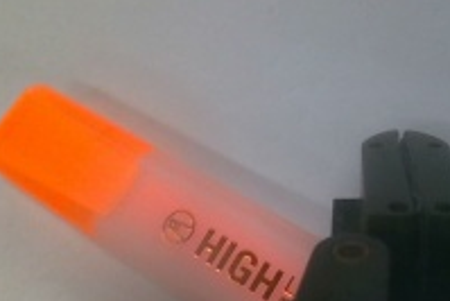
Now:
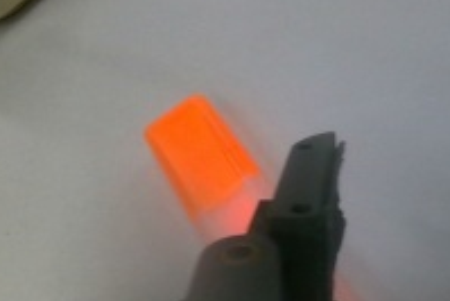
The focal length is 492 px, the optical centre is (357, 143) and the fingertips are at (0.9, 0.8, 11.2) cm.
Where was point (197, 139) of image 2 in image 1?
[59, 133]
